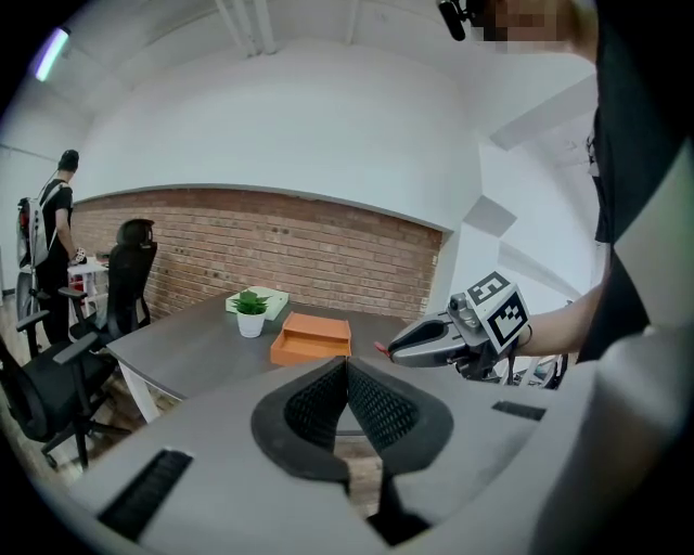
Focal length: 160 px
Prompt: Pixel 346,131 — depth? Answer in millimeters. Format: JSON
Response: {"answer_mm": 819}

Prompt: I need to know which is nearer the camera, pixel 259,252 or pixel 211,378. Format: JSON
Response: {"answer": "pixel 211,378"}

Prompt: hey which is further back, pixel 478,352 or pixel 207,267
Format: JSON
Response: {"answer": "pixel 207,267"}

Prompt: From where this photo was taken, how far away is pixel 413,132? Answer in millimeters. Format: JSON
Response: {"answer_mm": 857}

